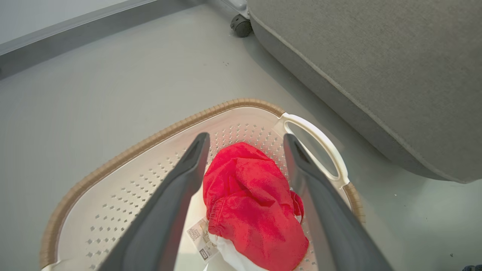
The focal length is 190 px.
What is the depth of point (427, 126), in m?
0.259
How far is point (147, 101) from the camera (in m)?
0.408
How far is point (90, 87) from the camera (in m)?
0.407
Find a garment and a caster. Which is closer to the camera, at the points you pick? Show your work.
Garment: pixel (248, 196), depth ≈ 27.1 cm
Caster: pixel (241, 25), depth ≈ 52.1 cm
Compare the depths: 27.1 < 52.1
Answer: garment
